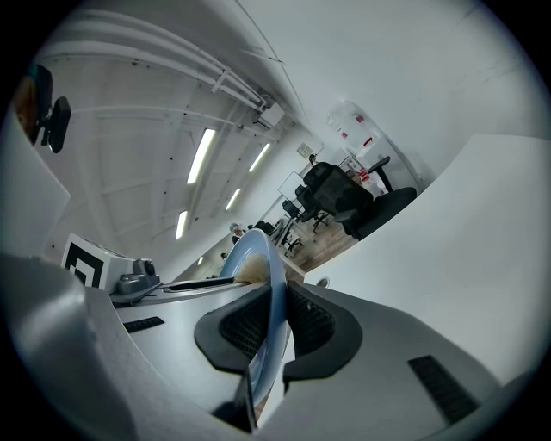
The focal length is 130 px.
Input: What's the depth of point (364, 279) in this frame?
Output: About 0.29 m.
Input: Check whether the distance from the camera to the plate at (274, 283) exceeds 0.04 m. Write 1 for yes and 0 for no.
Output: 1
Input: I'm trying to tell which is farther from the camera, point (321, 198) or point (335, 158).
Output: Point (335, 158).
